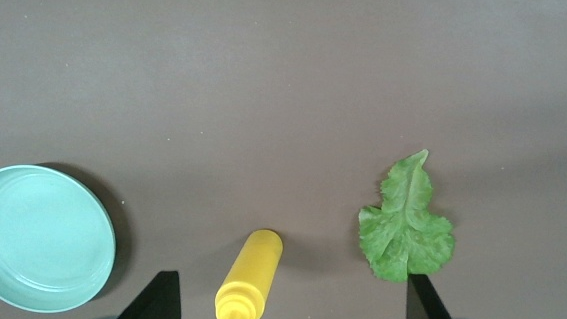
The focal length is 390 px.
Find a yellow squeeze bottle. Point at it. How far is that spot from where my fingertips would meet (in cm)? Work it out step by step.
Where the fingertips would meet: at (297, 282), depth ≈ 16.4 cm
Yellow squeeze bottle: at (250, 285), depth ≈ 36.5 cm
Forward = object depth - fingertip depth = 36.5 - 16.4 = 20.1 cm
Right of the fingertips ≈ -5.7 cm
Down from the fingertips ≈ 7.7 cm
Distance = √(forward² + right² + down²) = √(20.1² + (-5.7)² + 7.7²) = 22.3 cm
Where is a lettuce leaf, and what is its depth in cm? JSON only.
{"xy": [404, 230], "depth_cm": 47.6}
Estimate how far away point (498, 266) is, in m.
0.491
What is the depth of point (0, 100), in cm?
47.8
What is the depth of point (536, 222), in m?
0.478
